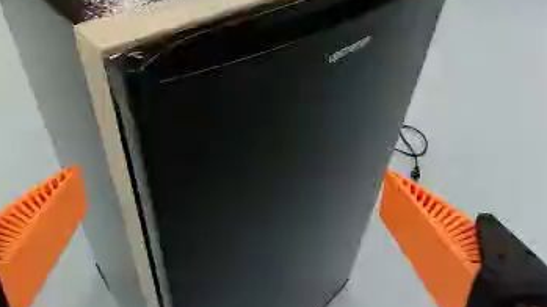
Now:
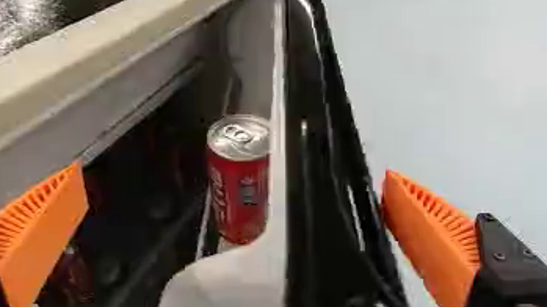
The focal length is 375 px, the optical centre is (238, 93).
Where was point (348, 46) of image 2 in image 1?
[475, 67]
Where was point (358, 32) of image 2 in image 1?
[490, 54]
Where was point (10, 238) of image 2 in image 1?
on the gripper
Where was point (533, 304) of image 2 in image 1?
on the gripper
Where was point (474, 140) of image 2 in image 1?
out of view
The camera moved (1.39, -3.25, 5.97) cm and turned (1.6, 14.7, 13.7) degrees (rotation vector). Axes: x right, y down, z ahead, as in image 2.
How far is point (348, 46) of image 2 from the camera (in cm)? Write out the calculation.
Match in image 1: (475, 67)
Lens distortion: small
Without the rotation = (475, 67) rotated by (-1.6, -14.7, -13.7) degrees = (347, 41)
Parallax in y = 41 - 46 = -5 px, too small to triangulate
Depth by eye ≈ 200.3 cm
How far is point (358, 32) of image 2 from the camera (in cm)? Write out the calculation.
Match in image 1: (490, 54)
Lens distortion: small
Without the rotation = (490, 54) rotated by (-1.6, -14.7, -13.7) degrees = (356, 28)
Parallax in y = 28 - 32 = -4 px, too small to triangulate
Depth by eye ≈ 212.8 cm
